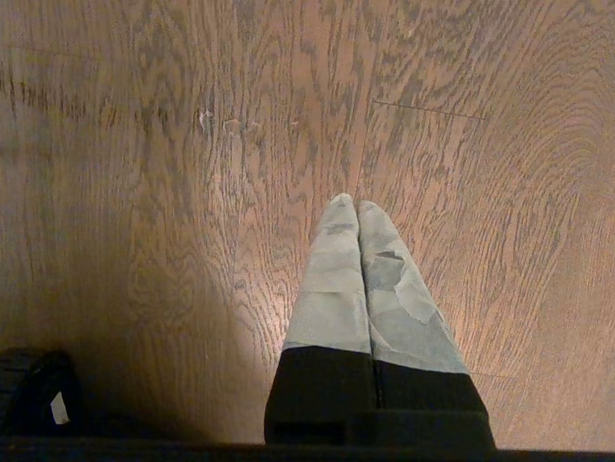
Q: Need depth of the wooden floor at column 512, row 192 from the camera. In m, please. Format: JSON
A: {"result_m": 0.497}
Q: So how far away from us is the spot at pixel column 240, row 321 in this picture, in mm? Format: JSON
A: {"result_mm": 557}
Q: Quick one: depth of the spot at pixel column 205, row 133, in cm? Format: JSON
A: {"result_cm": 47.7}
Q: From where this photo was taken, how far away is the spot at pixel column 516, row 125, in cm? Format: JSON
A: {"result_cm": 47.1}
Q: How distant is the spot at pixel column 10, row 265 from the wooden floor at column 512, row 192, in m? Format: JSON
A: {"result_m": 0.644}
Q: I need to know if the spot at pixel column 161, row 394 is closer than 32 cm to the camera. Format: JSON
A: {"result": false}
